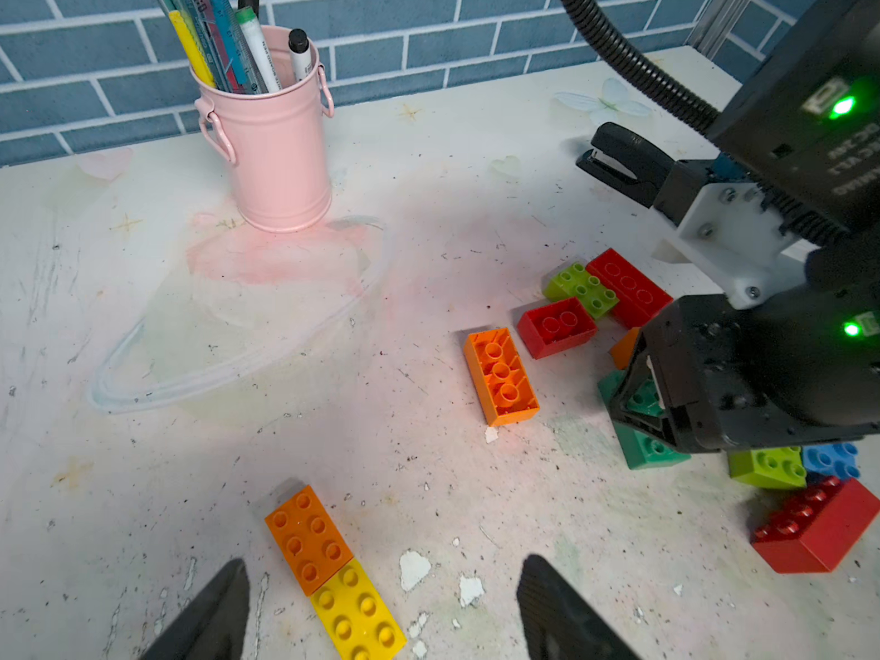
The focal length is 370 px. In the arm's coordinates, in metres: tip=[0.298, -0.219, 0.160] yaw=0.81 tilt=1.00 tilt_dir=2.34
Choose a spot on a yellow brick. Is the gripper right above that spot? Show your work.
Yellow brick: at (359, 617)
Spot straight below the gripper: (369, 573)
Offset right in the image ≈ -0.005 m
Offset up in the image ≈ -0.019 m
Image right, in the arm's axes = (cos(yaw), sin(yaw)) = (cos(0.81), sin(0.81)) = (0.689, 0.724)
Image up, in the arm's axes = (-sin(yaw), cos(yaw)) = (-0.724, 0.689)
Move = offset right × image right + offset up × image up = -0.005 × (0.689, 0.724) + (-0.019) × (-0.724, 0.689) = (0.010, -0.017) m
Goal = tip + move = (0.298, -0.219) + (0.010, -0.017) = (0.308, -0.236) m
Distance to move = √(0.010² + (-0.017)²) = 0.01972 m
Lined up (within 0.02 m)? 0.01972 < 0.02, so yes
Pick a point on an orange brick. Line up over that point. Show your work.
Orange brick: at (307, 536)
Spot straight below the gripper: (369, 573)
Offset right in the image ≈ -0.037 m
Offset up in the image ≈ 0.019 m
Image right, in the arm's axes = (cos(yaw), sin(yaw)) = (cos(0.81), sin(0.81)) = (0.689, 0.724)
Image up, in the arm's axes = (-sin(yaw), cos(yaw)) = (-0.724, 0.689)
Move = offset right × image right + offset up × image up = -0.037 × (0.689, 0.724) + 0.019 × (-0.724, 0.689) = (-0.039, -0.014) m
Goal = tip + move = (0.298, -0.219) + (-0.039, -0.014) = (0.259, -0.233) m
Distance to move = √((-0.039)² + (-0.014)²) = 0.041 m
Lined up before the move (within 0.02 m)? 0.041 ≥ 0.02, so no
